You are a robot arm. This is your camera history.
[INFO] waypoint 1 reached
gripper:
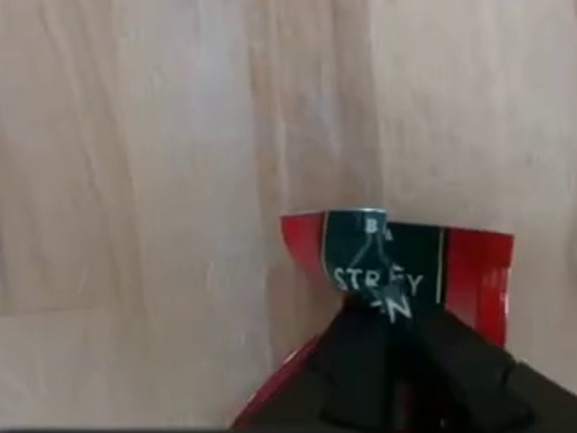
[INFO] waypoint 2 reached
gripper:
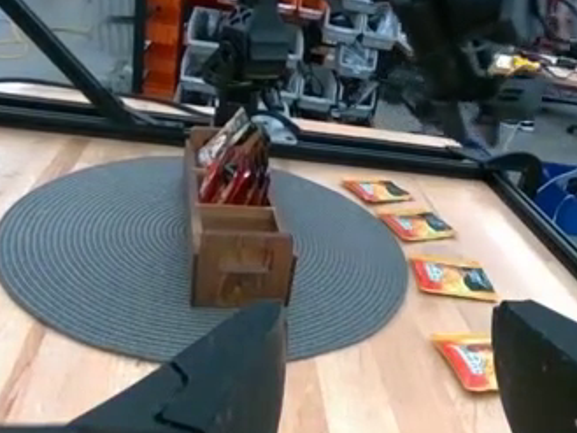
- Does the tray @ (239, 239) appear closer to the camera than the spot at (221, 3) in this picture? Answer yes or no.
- Yes.
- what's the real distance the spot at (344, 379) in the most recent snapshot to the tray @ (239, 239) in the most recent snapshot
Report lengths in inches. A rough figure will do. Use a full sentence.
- The actual distance between the spot at (344, 379) in the most recent snapshot and the tray @ (239, 239) in the most recent snapshot is close to 5 inches.
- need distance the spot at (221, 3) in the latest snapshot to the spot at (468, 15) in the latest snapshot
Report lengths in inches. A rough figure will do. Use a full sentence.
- The distance separating the spot at (221, 3) in the latest snapshot and the spot at (468, 15) in the latest snapshot is roughly 73 inches.
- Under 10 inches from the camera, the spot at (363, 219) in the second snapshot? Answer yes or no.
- No.
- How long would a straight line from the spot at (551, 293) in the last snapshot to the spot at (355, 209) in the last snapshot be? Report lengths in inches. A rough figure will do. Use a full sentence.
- In the real scene, the spot at (551, 293) in the last snapshot and the spot at (355, 209) in the last snapshot are separated by 9 inches, point to point.
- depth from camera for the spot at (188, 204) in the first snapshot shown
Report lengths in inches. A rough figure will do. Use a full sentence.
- The distance between the lens and the spot at (188, 204) in the first snapshot shown is 4 inches.
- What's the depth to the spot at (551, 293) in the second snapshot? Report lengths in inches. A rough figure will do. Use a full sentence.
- The depth of the spot at (551, 293) in the second snapshot is 21 inches.
